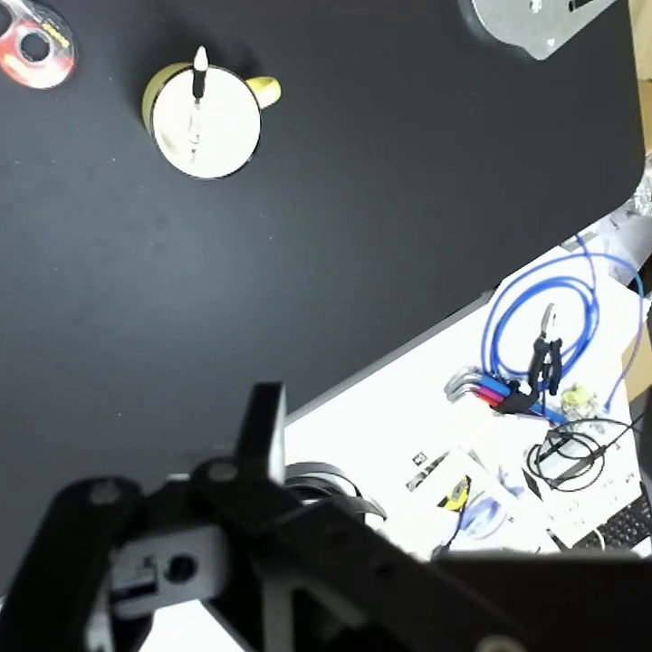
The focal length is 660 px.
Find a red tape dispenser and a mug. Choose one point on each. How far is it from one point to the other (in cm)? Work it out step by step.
Red tape dispenser: pixel (35, 69), depth ≈ 56.0 cm
Mug: pixel (205, 129), depth ≈ 57.7 cm
Difference across the image ≈ 14.6 cm
Depth difference = 57.7 - 56.0 = 1.7 cm
Straight-line distance = sqrt(difference across the image^2 + depth difference^2) = sqrt(14.6^2 + 1.7^2) = 14.7 cm
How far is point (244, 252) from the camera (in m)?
0.723
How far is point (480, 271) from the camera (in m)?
0.872
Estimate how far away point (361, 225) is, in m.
0.770
